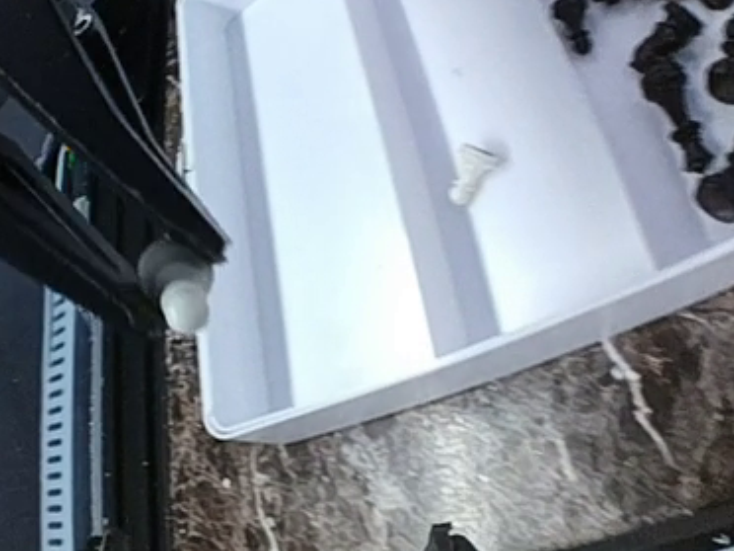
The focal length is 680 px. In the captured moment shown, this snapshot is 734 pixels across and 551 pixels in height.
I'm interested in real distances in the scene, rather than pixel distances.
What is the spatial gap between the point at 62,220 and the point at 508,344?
14.3cm

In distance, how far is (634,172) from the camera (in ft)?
0.777

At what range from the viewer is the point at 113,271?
12.1cm

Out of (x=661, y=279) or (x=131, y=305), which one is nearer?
(x=131, y=305)

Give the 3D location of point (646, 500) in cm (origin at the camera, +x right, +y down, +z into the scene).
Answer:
(9.7, 7.7, 21.1)

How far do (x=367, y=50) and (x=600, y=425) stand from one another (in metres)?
0.192

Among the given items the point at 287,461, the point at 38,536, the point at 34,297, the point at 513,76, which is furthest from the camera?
the point at 34,297

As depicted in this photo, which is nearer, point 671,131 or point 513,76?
point 671,131

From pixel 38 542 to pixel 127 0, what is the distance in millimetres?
388

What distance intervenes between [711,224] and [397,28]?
0.589 ft

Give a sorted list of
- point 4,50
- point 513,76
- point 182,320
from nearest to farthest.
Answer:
point 4,50 → point 182,320 → point 513,76

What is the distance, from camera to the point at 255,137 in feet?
1.170

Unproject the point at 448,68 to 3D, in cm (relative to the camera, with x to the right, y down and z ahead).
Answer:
(3.9, -9.3, 29.6)

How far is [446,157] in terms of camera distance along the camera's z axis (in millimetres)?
286

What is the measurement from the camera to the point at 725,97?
0.216m

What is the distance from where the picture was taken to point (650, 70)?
22.8 centimetres

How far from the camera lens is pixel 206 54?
0.363 m

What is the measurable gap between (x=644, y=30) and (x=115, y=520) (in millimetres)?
360

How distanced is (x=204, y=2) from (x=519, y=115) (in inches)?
8.56

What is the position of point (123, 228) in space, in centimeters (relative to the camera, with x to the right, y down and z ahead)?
(-15.7, -3.0, 41.7)

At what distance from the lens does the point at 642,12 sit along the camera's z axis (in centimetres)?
24.7

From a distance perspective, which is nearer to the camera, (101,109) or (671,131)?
(101,109)

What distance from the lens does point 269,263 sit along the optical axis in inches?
12.87
